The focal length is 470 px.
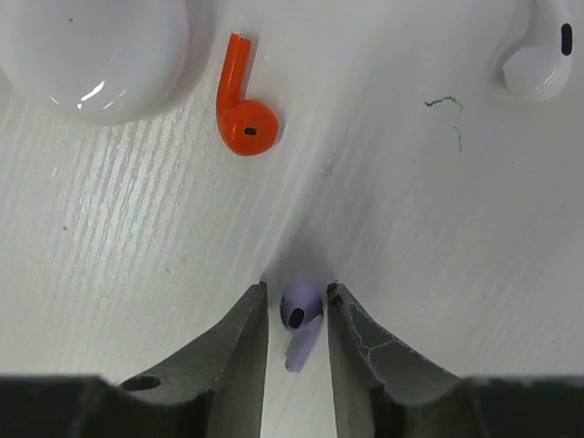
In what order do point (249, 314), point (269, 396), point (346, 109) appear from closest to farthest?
1. point (249, 314)
2. point (346, 109)
3. point (269, 396)

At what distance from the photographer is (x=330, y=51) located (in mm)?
132

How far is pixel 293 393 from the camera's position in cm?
16.0

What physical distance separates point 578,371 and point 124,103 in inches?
6.54

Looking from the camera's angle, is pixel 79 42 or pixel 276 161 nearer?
pixel 79 42

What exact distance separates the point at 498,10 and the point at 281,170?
74 millimetres

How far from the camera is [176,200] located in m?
0.144

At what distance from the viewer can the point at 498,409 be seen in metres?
0.032

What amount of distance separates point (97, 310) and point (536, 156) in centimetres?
14.5

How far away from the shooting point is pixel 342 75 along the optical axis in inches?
5.27

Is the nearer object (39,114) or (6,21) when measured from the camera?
(6,21)

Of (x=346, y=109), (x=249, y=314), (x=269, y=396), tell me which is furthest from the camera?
(x=269, y=396)

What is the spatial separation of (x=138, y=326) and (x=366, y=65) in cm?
10.8

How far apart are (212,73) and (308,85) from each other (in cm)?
2.7

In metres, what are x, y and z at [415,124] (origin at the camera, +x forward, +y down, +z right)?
(0.137, -0.027, 0.036)

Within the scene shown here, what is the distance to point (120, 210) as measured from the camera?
0.475 ft

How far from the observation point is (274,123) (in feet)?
0.430

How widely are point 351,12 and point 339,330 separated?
8.5 cm

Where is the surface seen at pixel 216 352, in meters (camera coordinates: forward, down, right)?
(0.089, 0.026, -0.014)

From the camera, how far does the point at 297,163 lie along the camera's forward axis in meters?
0.140

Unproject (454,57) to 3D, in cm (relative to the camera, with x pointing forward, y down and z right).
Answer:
(13.2, -4.5, 4.5)

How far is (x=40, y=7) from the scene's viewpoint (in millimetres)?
112
